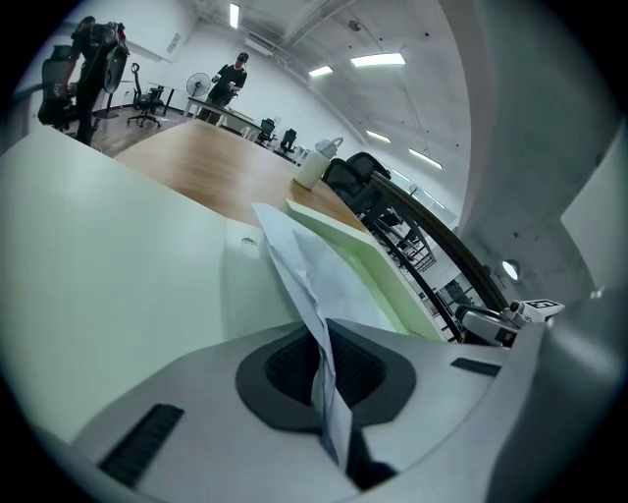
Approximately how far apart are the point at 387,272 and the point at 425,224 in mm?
529

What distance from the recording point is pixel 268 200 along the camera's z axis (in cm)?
27.3

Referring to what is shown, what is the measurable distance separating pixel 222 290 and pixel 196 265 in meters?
0.03

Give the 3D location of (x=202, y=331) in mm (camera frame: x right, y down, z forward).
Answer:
(-72, 52, 74)

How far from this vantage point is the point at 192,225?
0.11 meters

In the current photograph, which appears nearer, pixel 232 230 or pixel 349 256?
pixel 232 230

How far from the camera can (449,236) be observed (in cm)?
49.4

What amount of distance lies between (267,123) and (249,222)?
5.17 meters

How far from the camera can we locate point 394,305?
22.9 centimetres

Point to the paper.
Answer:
[293, 264]

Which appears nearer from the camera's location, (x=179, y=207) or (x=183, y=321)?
(x=183, y=321)

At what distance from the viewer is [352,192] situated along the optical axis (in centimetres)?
102.6

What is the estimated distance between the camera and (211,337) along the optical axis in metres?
0.07

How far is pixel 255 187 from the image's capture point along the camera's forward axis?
281mm

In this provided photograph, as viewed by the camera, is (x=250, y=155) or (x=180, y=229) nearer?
(x=180, y=229)

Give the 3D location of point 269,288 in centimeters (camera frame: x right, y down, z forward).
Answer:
(-4.2, 3.6, 13.0)

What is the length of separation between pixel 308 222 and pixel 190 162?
9.62 inches

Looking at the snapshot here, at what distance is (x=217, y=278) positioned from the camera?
0.344 ft
